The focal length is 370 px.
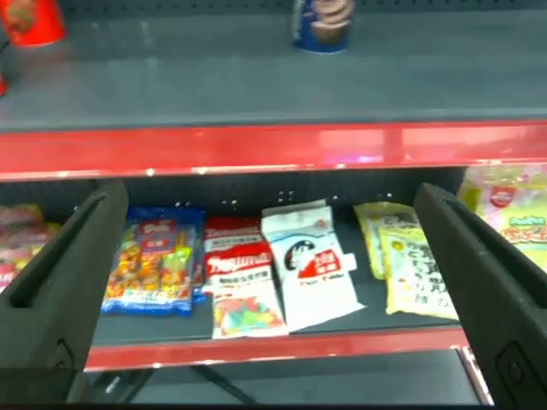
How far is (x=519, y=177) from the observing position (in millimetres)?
692

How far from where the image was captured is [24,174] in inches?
12.09

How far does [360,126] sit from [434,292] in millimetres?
463

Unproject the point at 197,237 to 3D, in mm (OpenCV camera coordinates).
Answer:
(-151, 65, 726)

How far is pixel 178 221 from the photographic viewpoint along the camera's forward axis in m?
0.742

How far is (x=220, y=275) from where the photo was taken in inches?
25.72

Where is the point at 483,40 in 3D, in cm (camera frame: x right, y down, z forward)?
(26.5, -20.9, 49.3)

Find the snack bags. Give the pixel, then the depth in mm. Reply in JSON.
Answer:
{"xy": [222, 273], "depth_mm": 654}

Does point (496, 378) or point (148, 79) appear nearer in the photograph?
point (496, 378)

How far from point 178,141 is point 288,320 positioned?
1.377 feet

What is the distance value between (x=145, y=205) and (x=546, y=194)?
719 mm

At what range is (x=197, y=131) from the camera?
1.042 feet

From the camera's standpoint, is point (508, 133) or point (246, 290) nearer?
point (508, 133)

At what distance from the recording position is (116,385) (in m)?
0.868

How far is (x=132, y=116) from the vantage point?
31.9cm

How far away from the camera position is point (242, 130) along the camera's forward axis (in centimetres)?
32.2

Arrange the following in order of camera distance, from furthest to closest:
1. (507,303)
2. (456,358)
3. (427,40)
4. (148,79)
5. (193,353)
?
(456,358), (193,353), (427,40), (148,79), (507,303)

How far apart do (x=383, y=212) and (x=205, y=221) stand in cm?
37.9
